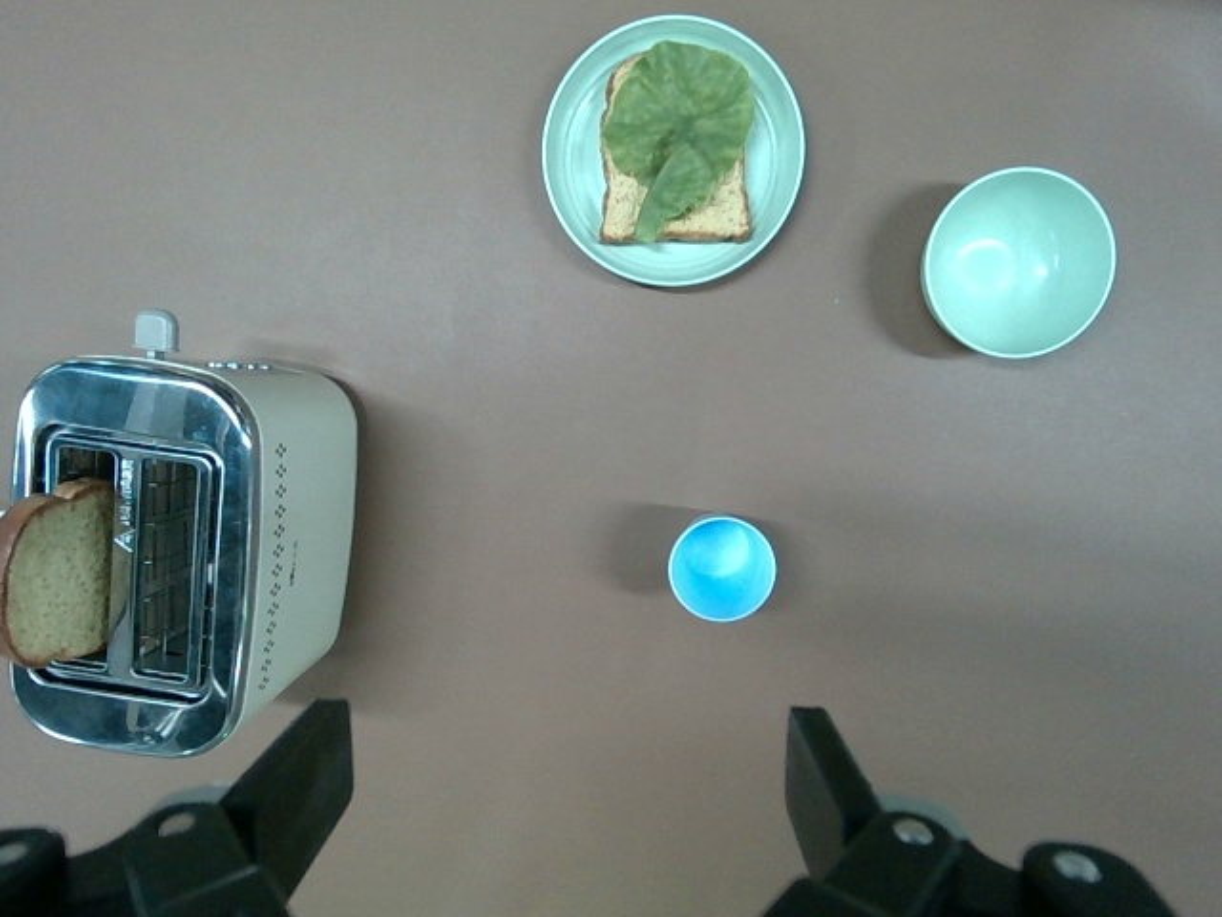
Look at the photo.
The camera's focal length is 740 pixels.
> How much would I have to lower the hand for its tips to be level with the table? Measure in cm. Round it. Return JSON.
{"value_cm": 45}
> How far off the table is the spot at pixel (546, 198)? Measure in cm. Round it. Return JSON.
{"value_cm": 0}
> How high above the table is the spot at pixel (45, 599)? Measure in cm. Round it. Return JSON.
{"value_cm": 21}
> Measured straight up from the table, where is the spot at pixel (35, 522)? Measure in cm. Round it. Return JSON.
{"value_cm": 21}
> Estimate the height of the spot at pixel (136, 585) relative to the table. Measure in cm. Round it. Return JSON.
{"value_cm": 17}
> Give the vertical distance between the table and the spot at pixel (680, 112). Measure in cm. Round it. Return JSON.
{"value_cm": 3}
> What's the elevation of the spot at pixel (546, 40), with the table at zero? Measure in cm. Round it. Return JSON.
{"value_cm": 0}
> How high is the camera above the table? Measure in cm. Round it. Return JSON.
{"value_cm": 61}
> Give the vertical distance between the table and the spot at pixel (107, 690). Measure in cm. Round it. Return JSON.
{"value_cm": 17}
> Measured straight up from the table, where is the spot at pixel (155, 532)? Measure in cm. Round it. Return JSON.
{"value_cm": 16}
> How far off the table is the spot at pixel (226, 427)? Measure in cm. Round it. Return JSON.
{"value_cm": 18}
